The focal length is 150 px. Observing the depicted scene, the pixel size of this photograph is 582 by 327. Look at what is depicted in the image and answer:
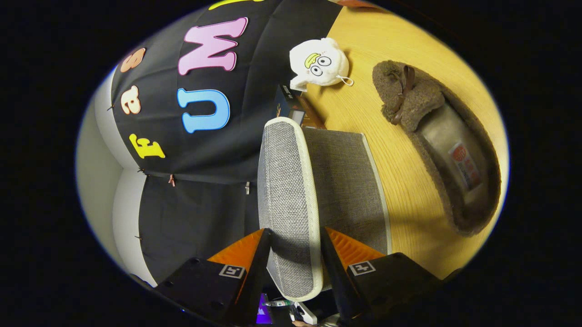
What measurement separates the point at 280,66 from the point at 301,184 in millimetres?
675

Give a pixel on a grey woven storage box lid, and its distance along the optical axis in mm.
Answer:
(287, 200), 124 mm

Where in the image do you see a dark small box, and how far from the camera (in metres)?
[291,102], 0.344 metres

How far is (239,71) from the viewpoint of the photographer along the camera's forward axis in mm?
502

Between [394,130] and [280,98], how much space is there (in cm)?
36.1

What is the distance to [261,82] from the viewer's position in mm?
578

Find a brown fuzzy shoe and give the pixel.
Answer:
(436,145)

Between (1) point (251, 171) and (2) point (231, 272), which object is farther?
(1) point (251, 171)

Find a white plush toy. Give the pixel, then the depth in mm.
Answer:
(319, 63), 238 mm

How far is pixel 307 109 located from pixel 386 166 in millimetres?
305

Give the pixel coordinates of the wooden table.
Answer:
(391, 50)

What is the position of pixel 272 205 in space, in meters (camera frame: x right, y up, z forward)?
(-0.021, -0.037, 0.131)

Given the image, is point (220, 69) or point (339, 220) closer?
point (339, 220)

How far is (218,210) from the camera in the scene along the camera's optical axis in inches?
36.46

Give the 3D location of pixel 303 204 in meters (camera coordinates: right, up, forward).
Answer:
(0.007, -0.032, 0.116)

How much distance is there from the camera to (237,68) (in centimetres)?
48.5

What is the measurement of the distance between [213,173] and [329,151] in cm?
106.6

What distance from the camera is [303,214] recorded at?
4.49 inches

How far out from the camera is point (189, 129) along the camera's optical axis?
713mm

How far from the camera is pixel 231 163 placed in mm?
1027

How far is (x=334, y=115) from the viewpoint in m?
0.360
